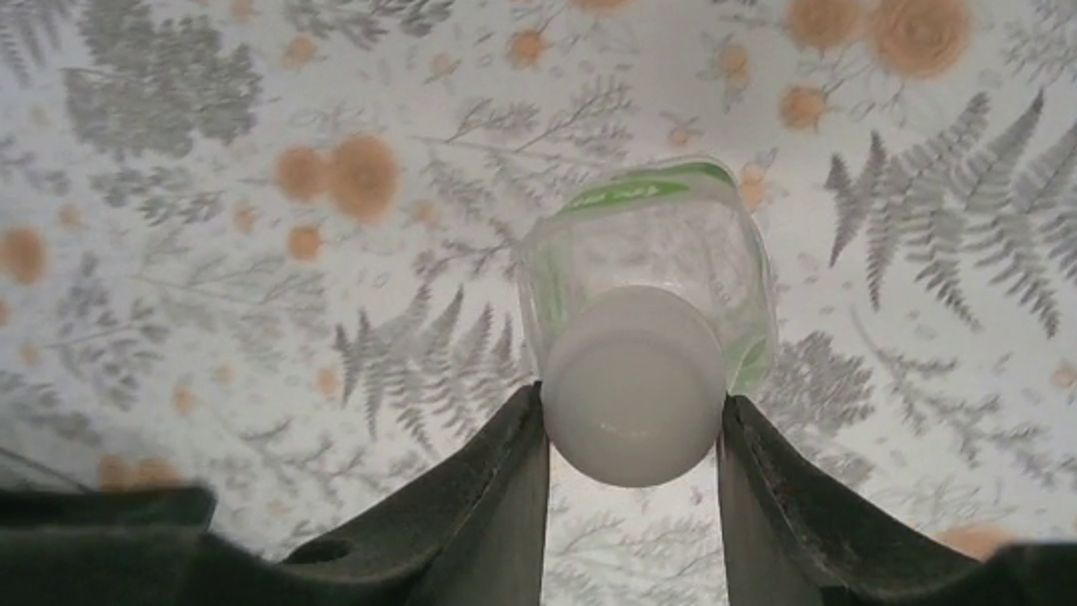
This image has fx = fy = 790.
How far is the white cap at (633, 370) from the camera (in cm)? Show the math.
True size: about 3.5 cm
Edge pixels: (633, 287), (633, 486)
Size in pixels = 486 - 287 = 199 px
Distance = focal length * true size / size in pixels = 790 * 3.5 / 199 = 13.9 cm
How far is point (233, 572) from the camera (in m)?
0.04
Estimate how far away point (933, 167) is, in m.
0.34
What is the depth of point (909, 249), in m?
0.34
